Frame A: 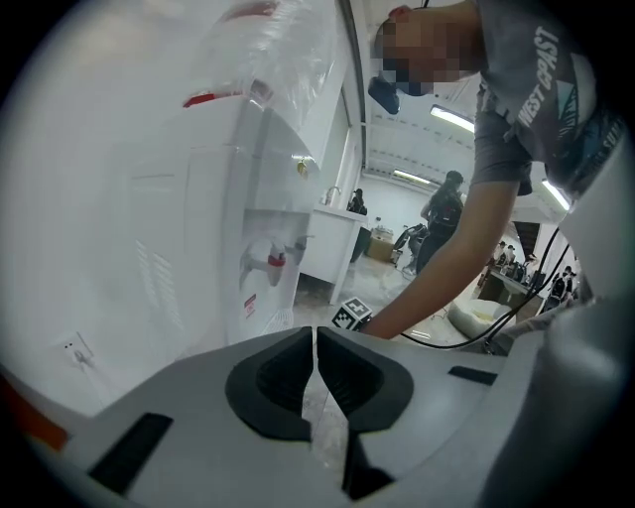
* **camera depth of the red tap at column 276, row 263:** 0.7 feet
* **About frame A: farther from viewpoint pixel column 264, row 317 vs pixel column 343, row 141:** pixel column 343, row 141
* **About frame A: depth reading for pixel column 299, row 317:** 3.5 feet
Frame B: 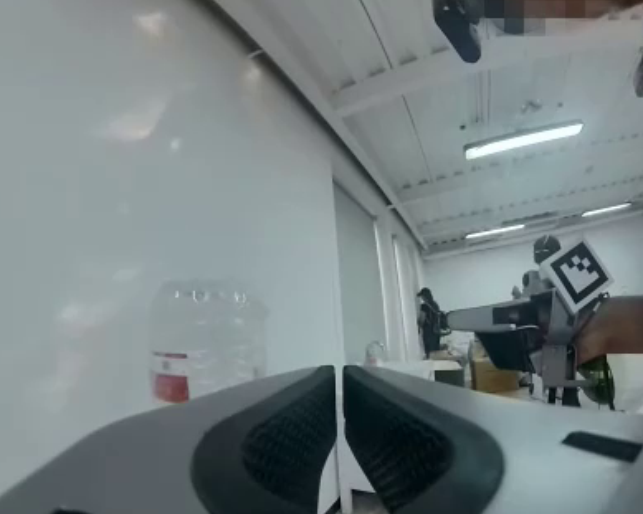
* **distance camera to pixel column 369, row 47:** 4.2 feet
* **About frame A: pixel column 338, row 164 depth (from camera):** 8.1 feet
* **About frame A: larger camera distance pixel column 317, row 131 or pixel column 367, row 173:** pixel column 367, row 173
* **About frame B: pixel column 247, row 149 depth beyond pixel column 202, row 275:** 1.0 feet
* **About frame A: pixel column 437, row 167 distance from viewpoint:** 10.2 feet
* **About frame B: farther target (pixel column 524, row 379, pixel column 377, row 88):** pixel column 524, row 379
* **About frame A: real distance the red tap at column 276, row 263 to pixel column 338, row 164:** 9.3 feet
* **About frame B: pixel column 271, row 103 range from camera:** 4.4 feet
